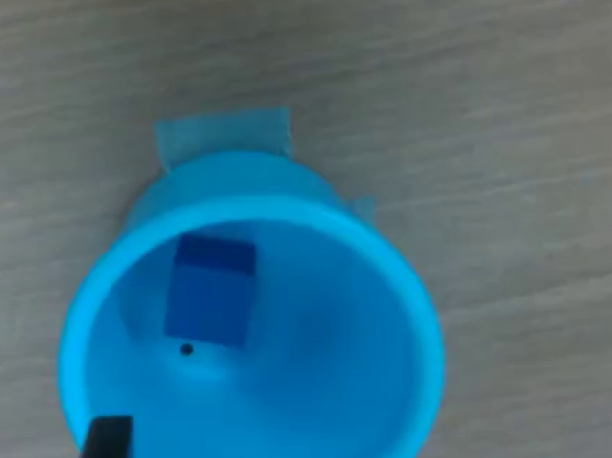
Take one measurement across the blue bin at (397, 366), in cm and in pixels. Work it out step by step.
Real span ~ 9.3 cm
Edge pixels: (67, 314), (436, 314)
Span in the image = 436 - 67 = 369 px
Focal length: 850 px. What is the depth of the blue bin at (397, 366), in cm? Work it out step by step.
Distance from the camera = focal length * real span / span in the image = 850 * 9.3 / 369 = 21.4 cm
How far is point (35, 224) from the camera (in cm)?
29.0
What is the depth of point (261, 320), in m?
0.292
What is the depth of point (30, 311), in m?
0.299
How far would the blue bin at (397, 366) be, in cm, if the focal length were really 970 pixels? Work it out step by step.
Distance from the camera = focal length * real span / span in the image = 970 * 9.3 / 369 = 24.4 cm
